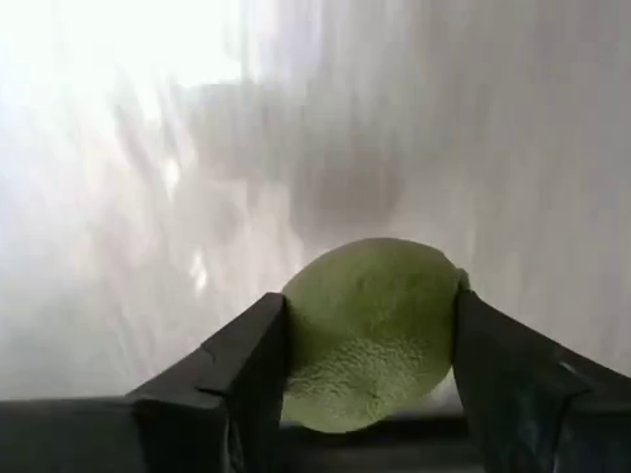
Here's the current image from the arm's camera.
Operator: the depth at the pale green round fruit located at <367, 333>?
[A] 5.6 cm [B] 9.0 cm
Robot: [B]
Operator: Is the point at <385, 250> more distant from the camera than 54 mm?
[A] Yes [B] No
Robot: [A]
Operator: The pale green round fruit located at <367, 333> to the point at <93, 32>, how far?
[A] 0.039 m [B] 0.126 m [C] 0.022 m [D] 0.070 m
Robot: [B]
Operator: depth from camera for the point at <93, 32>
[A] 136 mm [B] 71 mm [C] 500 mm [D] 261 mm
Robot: [A]
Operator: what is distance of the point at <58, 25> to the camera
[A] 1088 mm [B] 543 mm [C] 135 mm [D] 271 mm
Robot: [C]
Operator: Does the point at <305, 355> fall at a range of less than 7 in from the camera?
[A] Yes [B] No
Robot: [A]
